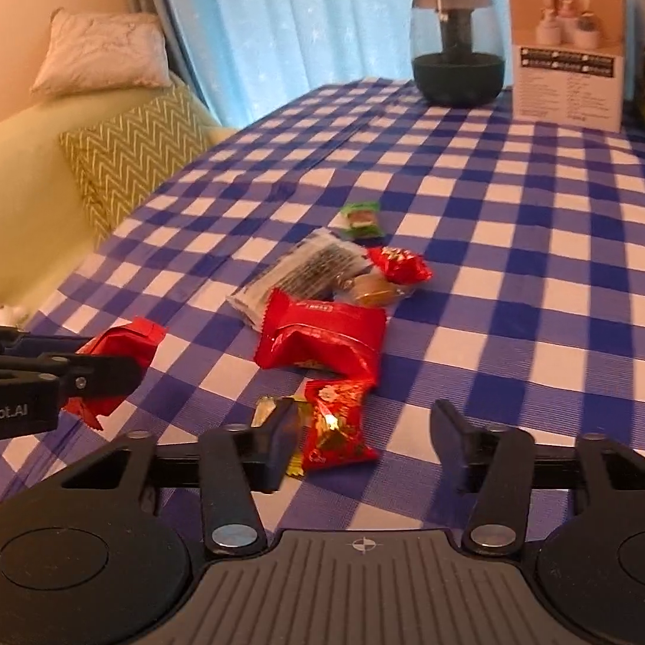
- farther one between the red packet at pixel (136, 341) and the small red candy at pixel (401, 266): The small red candy.
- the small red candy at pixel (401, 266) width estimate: 2.1 cm.
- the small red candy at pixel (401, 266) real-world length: 3.4 cm.
